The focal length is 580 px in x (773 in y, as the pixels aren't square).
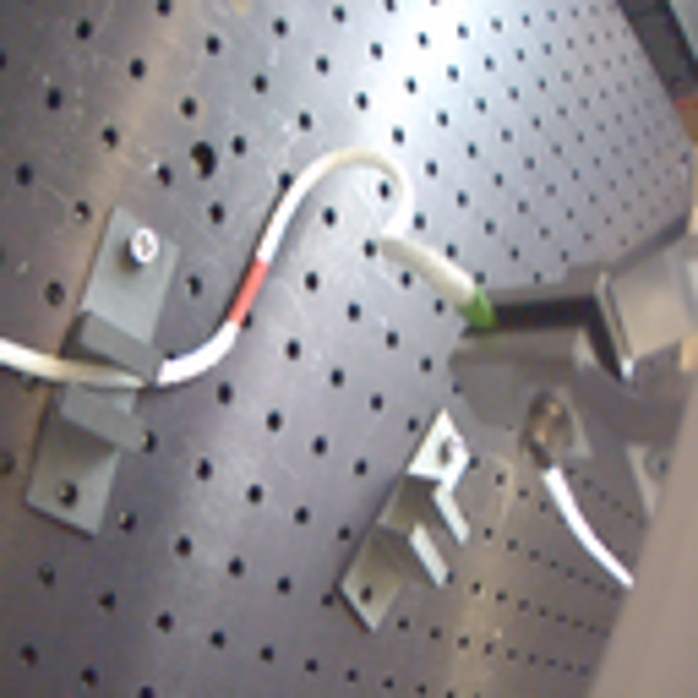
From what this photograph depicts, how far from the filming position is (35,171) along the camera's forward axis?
186mm

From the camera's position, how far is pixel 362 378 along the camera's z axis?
27.3cm

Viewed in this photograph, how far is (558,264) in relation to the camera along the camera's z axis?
371 millimetres

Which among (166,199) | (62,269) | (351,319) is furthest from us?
(351,319)

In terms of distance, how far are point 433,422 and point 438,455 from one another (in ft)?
0.04

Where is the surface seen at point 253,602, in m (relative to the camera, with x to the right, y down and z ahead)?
(-0.044, 0.082, 0.239)

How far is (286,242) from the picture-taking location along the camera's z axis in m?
0.25

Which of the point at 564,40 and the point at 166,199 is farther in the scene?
the point at 564,40

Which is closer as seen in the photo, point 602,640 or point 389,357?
point 389,357

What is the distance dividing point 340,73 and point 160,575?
190 mm

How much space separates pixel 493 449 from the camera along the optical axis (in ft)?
1.08

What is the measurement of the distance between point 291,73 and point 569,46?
0.25 m

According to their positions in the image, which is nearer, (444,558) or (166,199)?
(166,199)

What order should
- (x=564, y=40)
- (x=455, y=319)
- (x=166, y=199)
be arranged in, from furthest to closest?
(x=564, y=40)
(x=455, y=319)
(x=166, y=199)

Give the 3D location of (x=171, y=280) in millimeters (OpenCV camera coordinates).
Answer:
(-72, -22, 219)

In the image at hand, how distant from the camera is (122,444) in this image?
0.18m

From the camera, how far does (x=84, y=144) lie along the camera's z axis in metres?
0.20

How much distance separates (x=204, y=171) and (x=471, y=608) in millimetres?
233

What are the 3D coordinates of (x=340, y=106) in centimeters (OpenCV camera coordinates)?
(-0.6, -8.9, 26.6)

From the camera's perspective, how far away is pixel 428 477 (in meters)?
0.27

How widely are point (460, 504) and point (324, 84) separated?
183 millimetres

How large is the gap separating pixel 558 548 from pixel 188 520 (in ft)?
0.86

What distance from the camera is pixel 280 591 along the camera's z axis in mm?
253
